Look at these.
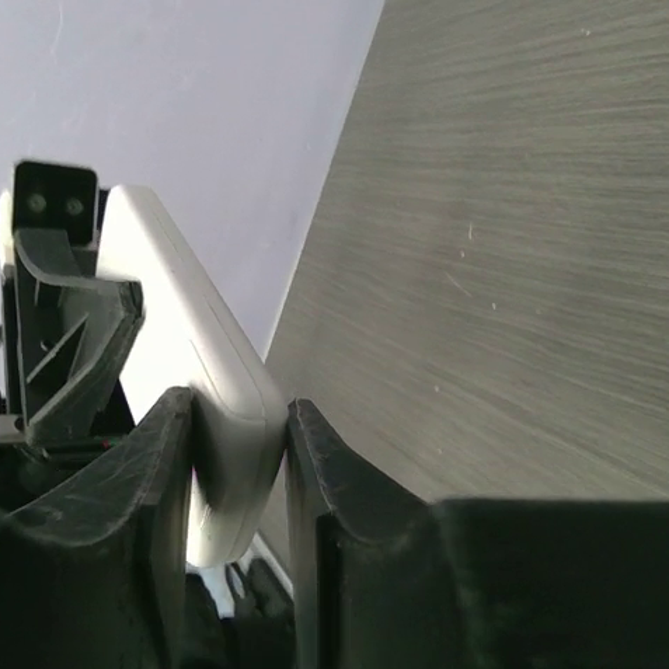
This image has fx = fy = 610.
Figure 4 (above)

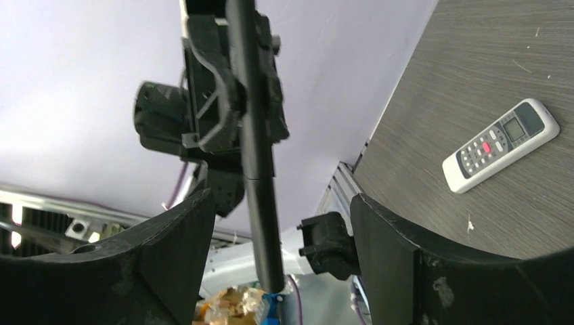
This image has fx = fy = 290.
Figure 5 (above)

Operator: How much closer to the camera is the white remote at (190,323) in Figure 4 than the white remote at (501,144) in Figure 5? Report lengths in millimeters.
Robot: 184
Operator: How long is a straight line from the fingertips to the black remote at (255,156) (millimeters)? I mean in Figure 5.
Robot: 25
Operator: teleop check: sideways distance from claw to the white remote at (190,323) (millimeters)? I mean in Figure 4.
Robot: left by 13
